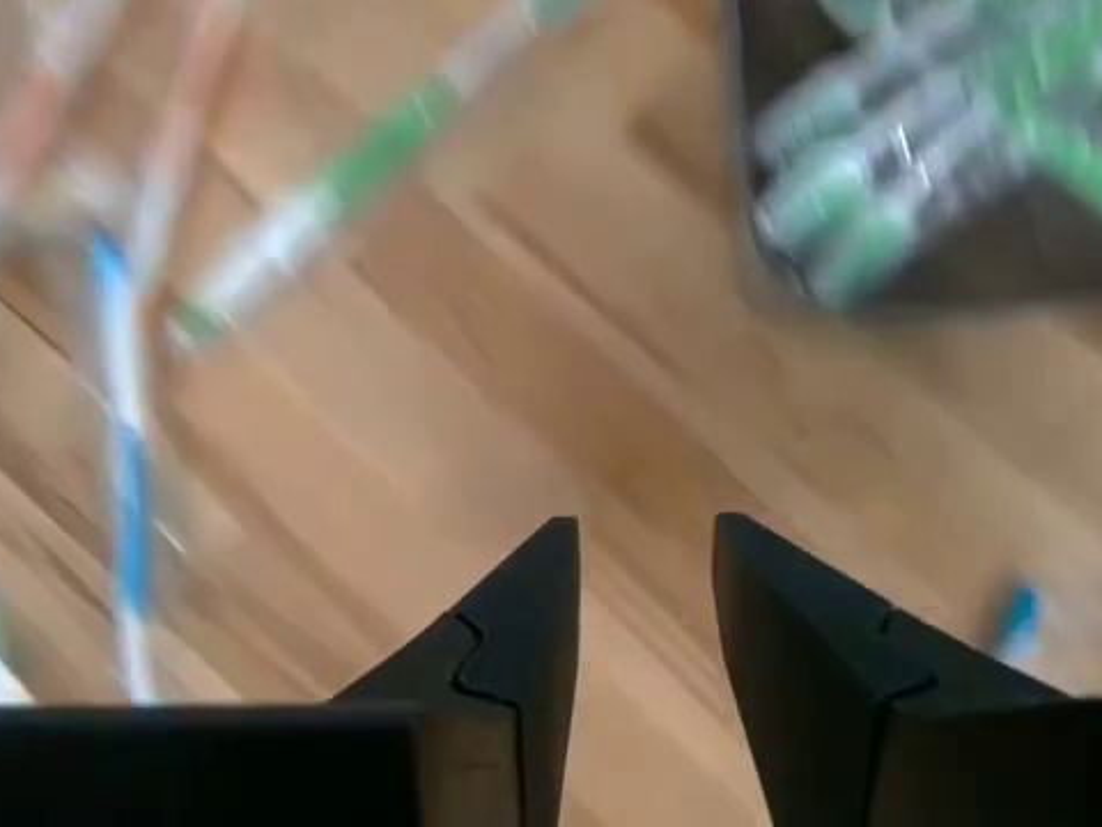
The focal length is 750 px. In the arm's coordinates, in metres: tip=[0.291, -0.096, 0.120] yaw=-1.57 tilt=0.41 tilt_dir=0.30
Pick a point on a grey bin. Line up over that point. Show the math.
Grey bin: pixel (986, 159)
Spot straight below the gripper: (670, 485)
Error right in the picture ≈ 0.078 m
Error up in the picture ≈ 0.083 m
Picture right, in the arm's axes = (cos(yaw), sin(yaw)) = (cos(-1.57), sin(-1.57)) = (0.001, -1.000)
Picture up, in the arm's axes = (-sin(yaw), cos(yaw)) = (1.000, 0.001)
Move = error right × picture right + error up × picture up = 0.078 × (0.001, -1.000) + 0.083 × (1.000, 0.001) = (0.083, -0.078) m
New position = tip + move = (0.291, -0.096) + (0.083, -0.078) = (0.374, -0.174) m
Distance to move = √(0.083² + (-0.078)²) = 0.114 m
Lined up already (within 0.02 m)? 0.114 ≥ 0.02, so no
